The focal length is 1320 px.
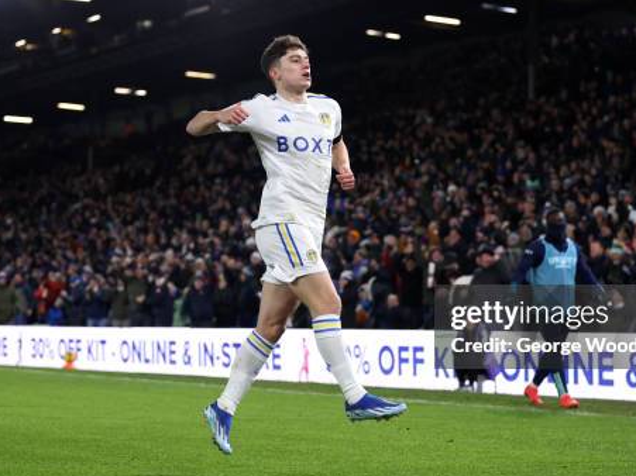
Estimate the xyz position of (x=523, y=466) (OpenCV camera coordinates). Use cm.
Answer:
(128, 143, 818)

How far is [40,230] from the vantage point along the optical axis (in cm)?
4313

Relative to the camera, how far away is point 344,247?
1000 inches

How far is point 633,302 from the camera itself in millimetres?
15666

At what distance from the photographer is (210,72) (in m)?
45.6

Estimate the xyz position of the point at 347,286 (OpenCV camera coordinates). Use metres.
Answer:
(0.50, 0.82, 22.12)

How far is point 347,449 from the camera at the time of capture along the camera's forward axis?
932cm

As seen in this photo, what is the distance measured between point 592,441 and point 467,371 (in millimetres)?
7223

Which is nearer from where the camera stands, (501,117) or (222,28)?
(501,117)

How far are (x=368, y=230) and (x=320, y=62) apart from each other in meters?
19.3

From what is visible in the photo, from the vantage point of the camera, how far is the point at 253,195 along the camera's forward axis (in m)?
34.5

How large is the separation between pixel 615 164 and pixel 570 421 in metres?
11.7

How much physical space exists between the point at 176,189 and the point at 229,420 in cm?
3238

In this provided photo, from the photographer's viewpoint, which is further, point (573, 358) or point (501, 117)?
point (501, 117)

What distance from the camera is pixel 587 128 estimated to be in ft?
83.2

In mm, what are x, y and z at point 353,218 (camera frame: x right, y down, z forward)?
(708, -382, 26489)

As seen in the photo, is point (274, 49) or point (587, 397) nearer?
point (274, 49)

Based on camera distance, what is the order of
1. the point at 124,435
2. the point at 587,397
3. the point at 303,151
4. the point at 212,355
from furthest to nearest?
the point at 212,355, the point at 587,397, the point at 124,435, the point at 303,151

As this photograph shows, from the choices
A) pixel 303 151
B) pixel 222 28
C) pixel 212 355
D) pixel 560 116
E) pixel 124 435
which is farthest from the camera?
pixel 222 28

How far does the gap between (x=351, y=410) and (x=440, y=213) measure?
1755cm

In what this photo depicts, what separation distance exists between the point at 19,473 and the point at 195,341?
1431 cm

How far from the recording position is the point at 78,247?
3822 centimetres

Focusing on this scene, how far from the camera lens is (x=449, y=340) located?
689 inches
